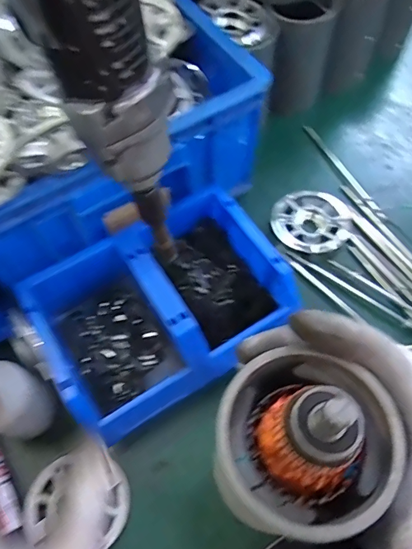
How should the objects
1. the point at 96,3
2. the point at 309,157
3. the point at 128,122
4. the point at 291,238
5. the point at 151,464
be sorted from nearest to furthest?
1. the point at 96,3
2. the point at 128,122
3. the point at 151,464
4. the point at 291,238
5. the point at 309,157

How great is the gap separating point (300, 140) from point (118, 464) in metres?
0.42

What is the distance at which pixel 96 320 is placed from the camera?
43.2 centimetres

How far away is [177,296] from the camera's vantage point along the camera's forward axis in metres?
0.36

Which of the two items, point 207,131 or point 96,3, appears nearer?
point 96,3

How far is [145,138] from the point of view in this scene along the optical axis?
17.4 cm

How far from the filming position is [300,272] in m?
0.45

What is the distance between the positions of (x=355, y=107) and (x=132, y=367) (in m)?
0.43

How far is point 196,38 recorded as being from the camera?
0.42 metres

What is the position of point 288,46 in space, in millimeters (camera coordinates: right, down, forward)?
(93, -259, 489)

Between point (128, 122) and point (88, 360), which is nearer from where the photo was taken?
point (128, 122)

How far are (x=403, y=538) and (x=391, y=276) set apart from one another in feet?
0.96

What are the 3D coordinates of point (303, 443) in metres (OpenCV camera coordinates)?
(0.035, 0.061, 0.155)

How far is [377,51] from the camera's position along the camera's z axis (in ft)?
1.78

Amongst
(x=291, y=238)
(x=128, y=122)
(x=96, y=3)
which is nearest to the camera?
(x=96, y=3)

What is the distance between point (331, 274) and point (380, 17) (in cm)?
32.1

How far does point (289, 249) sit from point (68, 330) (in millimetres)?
240

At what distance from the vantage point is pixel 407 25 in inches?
22.20

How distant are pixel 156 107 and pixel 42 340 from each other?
0.25m

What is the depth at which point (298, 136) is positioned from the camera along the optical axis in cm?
54.6

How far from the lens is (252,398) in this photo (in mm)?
212

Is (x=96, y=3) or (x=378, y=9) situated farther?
(x=378, y=9)

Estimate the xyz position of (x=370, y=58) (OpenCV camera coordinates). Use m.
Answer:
(0.206, -0.271, 0.539)
